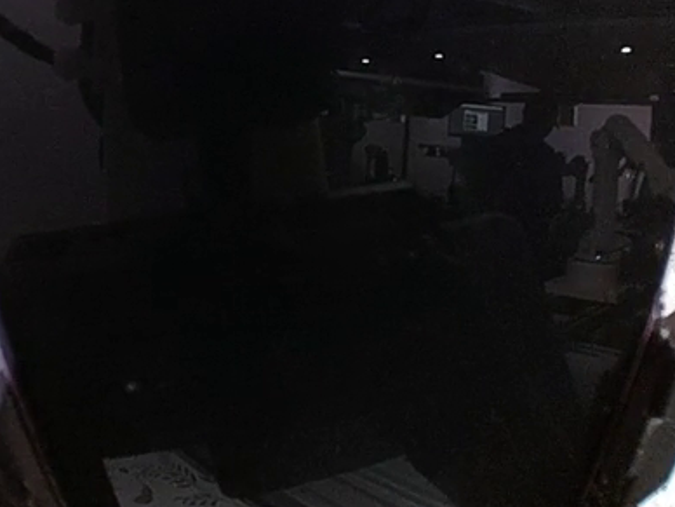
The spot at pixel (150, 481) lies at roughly 3 in from the camera.
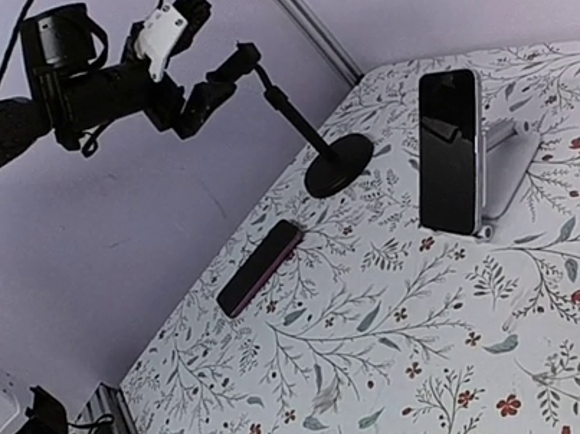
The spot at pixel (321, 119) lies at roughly 36 in from the camera.
